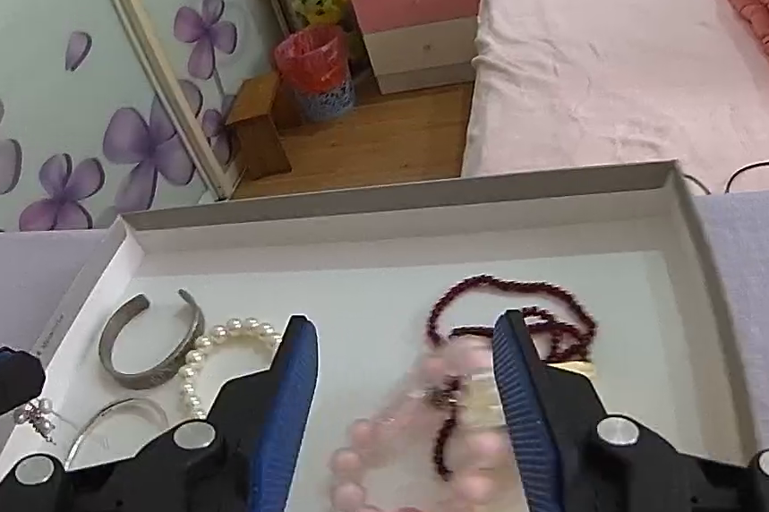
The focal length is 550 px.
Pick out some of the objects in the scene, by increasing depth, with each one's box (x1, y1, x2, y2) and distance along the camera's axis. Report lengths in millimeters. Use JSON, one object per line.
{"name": "dark red bead necklace", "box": [425, 275, 597, 481], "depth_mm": 213}
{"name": "white pearl bracelet", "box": [174, 317, 282, 420], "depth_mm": 257}
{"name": "red trash bin", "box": [273, 25, 355, 122], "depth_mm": 1825}

